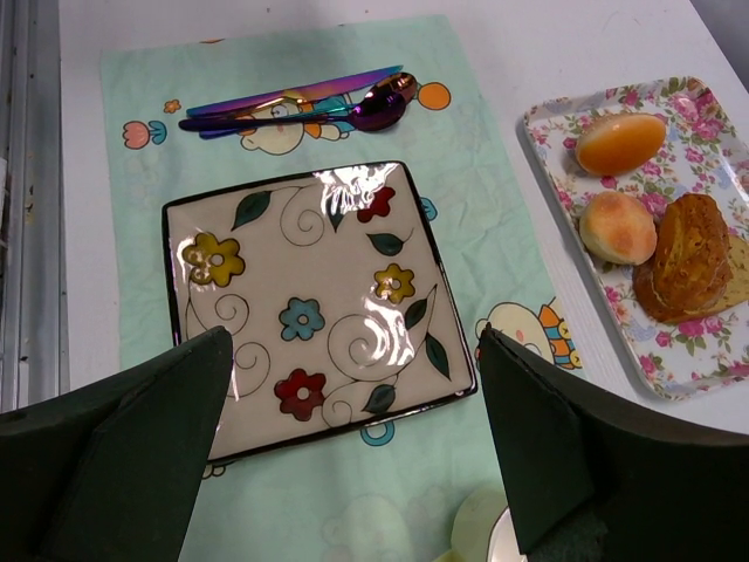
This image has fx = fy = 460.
Someone mistakenly called the smaller of these two the bigger one. Which did they call bigger, the sesame bun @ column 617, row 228 or the floral tray @ column 316, row 266? Return JSON.
=> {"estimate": "the sesame bun"}
Would the sesame bun mostly fit inside a crop of the image's right half? Return JSON.
=> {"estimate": "yes"}
The floral tray @ column 316, row 266 is smaller than the sesame bun in real life: true or false? Return JSON.
=> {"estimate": "false"}
After spinning the image a half circle, would the sesame bun lie left or right of centre? Return JSON.
=> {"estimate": "left"}
